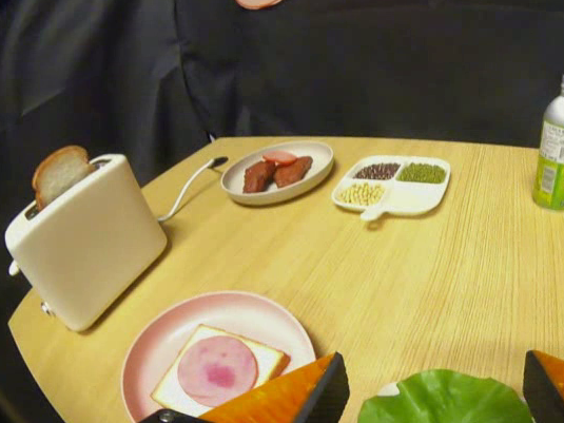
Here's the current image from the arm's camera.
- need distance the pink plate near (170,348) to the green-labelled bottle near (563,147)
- ~48 cm.
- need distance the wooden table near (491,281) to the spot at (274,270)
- ~24 cm.
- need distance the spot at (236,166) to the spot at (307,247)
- ~30 cm.
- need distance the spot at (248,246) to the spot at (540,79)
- ~59 cm.
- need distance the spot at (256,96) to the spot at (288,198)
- ~60 cm.
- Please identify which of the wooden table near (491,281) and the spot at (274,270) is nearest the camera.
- The wooden table near (491,281).
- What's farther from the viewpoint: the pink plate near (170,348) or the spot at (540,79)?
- The spot at (540,79).
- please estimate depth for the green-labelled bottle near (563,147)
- ~27 cm.
